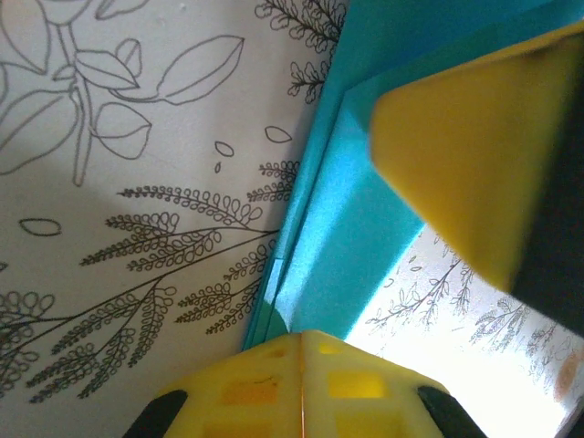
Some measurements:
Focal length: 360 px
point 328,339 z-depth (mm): 84
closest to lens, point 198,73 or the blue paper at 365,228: point 198,73
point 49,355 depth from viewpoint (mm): 62
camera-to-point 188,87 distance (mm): 66
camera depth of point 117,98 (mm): 60
